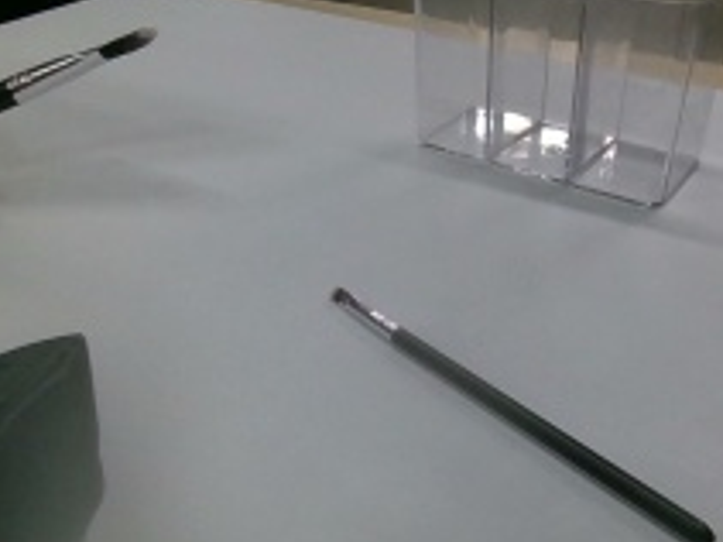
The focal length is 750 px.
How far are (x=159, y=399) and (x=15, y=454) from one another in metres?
0.171

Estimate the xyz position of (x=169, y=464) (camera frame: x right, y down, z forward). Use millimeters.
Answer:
(-55, 56, 215)

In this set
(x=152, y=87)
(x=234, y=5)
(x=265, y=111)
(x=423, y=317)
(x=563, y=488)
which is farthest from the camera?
(x=234, y=5)

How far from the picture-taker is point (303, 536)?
0.191m

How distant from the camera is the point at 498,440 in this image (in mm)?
213

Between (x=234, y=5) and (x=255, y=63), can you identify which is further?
(x=234, y=5)

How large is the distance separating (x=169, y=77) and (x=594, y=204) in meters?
0.293

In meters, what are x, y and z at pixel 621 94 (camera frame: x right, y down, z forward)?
(0.104, -0.070, 0.296)

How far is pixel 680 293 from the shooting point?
264 millimetres

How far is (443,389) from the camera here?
0.233 metres

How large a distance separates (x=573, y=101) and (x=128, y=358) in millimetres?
204

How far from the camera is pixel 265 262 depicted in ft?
0.986

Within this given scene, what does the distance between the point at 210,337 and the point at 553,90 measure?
0.573ft

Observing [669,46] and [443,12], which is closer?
[669,46]

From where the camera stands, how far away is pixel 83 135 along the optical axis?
16.49 inches

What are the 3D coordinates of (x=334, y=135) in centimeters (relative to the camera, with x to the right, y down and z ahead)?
(-1.4, -7.0, 39.5)

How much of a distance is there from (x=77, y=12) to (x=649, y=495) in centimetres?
60.2

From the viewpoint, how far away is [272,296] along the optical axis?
0.922ft

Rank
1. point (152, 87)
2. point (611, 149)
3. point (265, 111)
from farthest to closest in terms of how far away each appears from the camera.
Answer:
point (152, 87)
point (265, 111)
point (611, 149)

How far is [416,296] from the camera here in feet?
0.901

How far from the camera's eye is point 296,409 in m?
0.230

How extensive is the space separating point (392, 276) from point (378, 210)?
5.0cm
